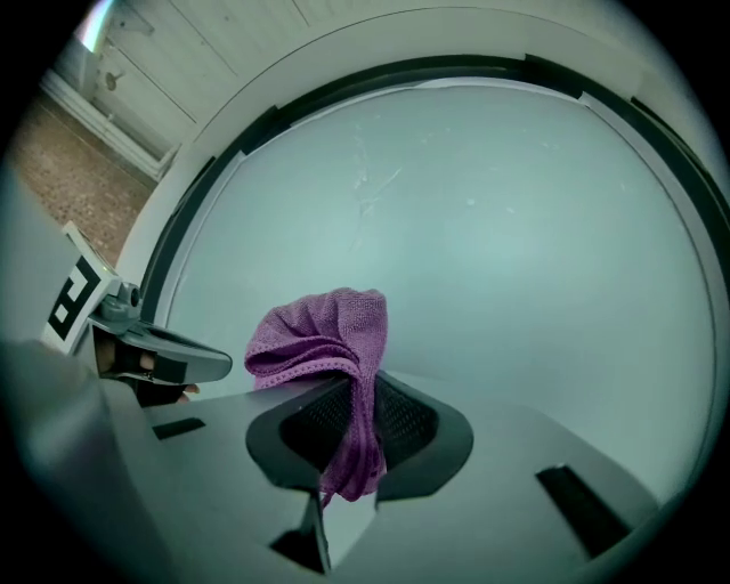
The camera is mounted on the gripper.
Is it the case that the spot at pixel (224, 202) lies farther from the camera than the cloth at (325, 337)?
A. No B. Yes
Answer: B. Yes
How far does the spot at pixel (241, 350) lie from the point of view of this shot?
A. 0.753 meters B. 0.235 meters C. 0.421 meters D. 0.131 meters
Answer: B. 0.235 meters
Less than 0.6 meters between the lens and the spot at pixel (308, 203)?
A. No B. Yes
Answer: B. Yes
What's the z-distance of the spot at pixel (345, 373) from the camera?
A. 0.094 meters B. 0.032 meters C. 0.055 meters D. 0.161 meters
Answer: A. 0.094 meters
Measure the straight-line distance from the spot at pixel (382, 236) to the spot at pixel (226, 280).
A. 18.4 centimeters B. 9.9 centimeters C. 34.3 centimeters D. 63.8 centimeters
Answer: C. 34.3 centimeters
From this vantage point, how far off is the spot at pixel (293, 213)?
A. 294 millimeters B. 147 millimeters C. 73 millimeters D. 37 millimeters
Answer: A. 294 millimeters
